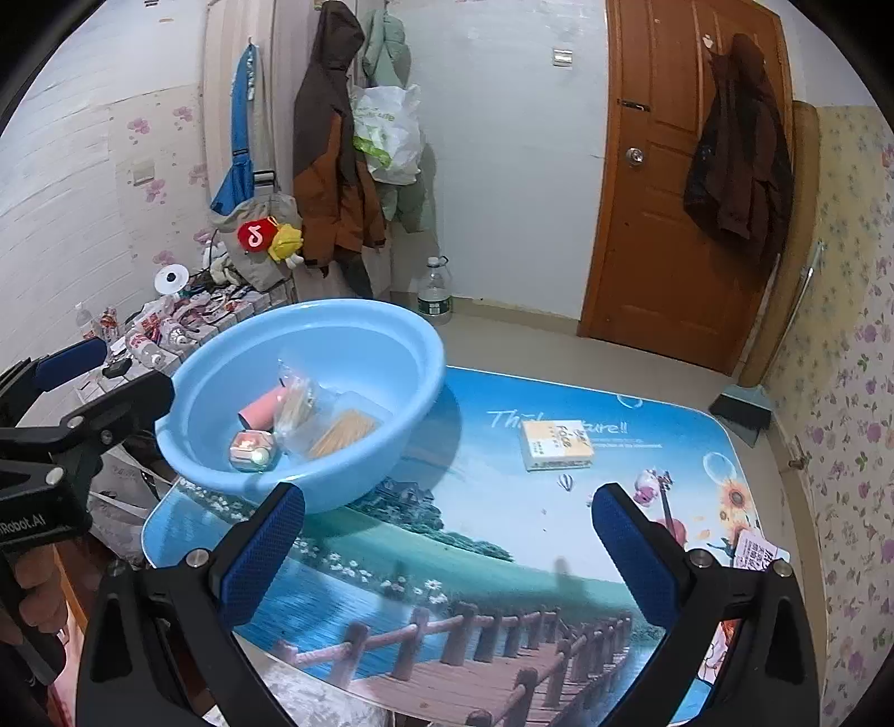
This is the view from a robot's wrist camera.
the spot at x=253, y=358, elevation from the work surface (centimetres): 6
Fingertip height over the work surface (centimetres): 13
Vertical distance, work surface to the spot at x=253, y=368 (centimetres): 5
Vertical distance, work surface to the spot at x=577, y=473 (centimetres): 0
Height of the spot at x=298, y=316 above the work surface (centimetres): 9
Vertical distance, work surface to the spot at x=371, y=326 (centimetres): 8
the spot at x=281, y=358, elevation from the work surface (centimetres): 5
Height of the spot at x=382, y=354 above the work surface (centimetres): 6
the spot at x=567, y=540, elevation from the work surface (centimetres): 0
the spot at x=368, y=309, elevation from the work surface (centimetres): 9
